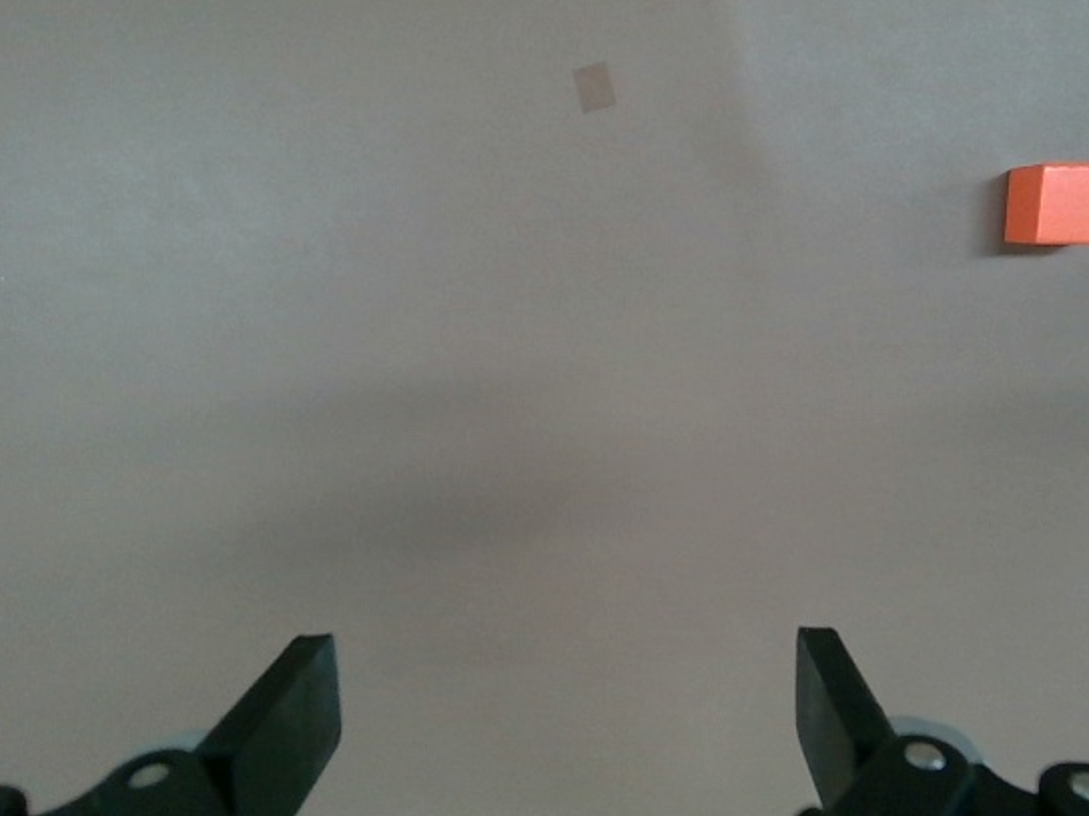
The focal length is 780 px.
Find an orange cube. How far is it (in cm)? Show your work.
Pixel: (1061, 203)
Opposite edges: (1062, 163), (1062, 243)
Span in pixels = 243 - 163 = 80 px
Actual span ≈ 4.9 cm
Depth = focal length * actual span / span in pixels = 780 * 4.9 / 80 = 47.8 cm
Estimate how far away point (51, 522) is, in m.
0.602
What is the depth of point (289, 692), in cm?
12.8
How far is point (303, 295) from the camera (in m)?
0.561
